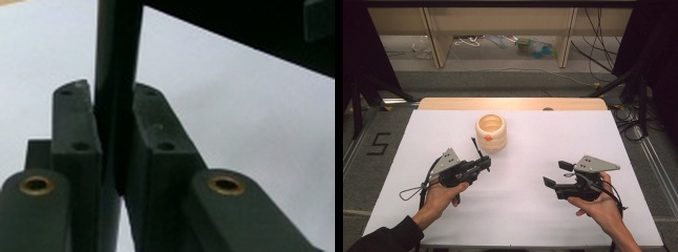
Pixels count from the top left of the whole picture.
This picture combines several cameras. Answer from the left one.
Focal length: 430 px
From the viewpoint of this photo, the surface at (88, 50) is 43.1 centimetres away.
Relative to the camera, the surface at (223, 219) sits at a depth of 6.6 centimetres.
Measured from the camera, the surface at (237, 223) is 6.6 centimetres away.
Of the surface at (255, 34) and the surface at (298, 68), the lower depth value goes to the surface at (298, 68).
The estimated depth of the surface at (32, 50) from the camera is 39.9 centimetres.
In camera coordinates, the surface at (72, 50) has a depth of 42.2 centimetres.
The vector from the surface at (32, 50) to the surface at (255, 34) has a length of 68.6 centimetres.
